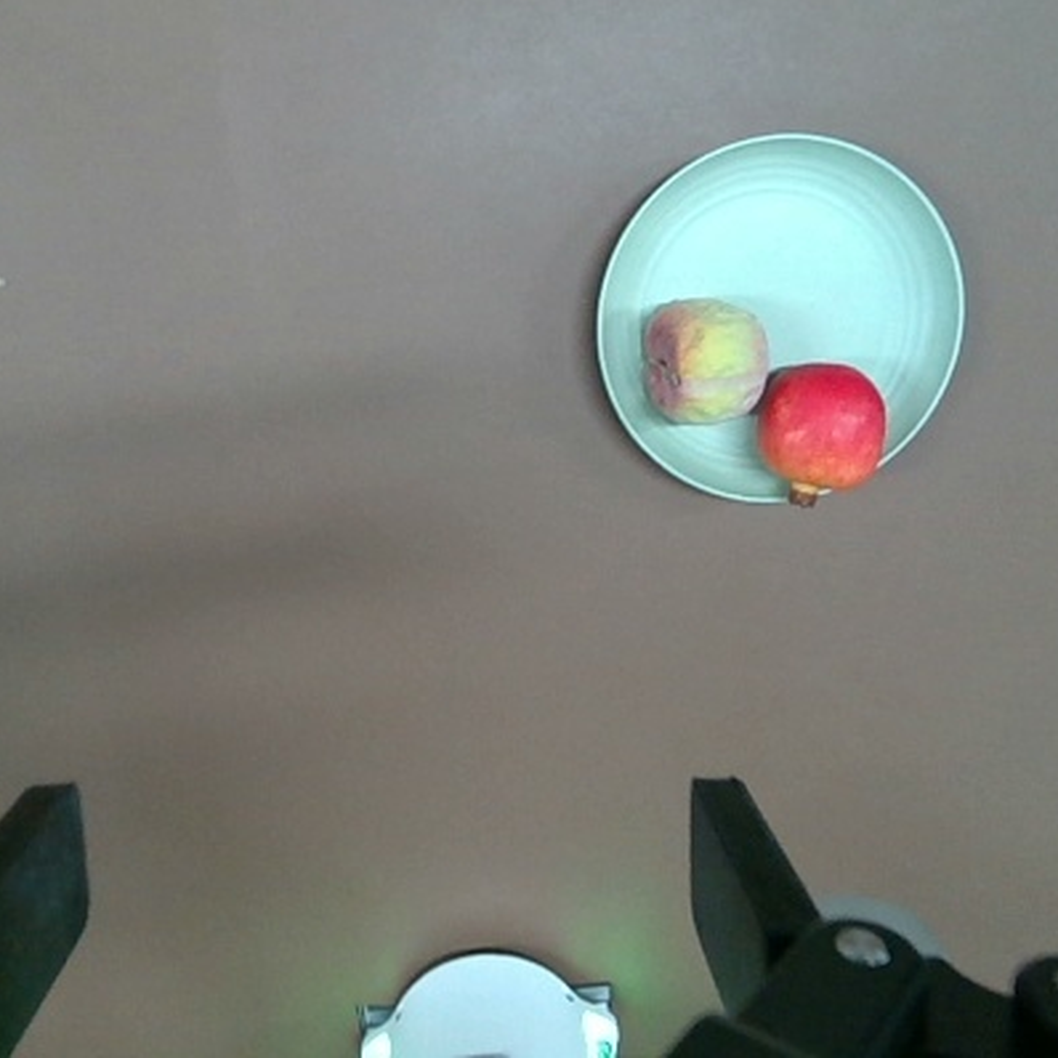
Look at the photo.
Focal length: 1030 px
Estimate the distance that separates the green plate at (806, 232) and the pomegranate at (825, 408). Round it.
around 12 centimetres
Do you know how wide the pomegranate at (825, 408) is? Round it.
around 7 centimetres
Estimate the distance from the camera to the green plate at (806, 232). Round it.
around 63 centimetres
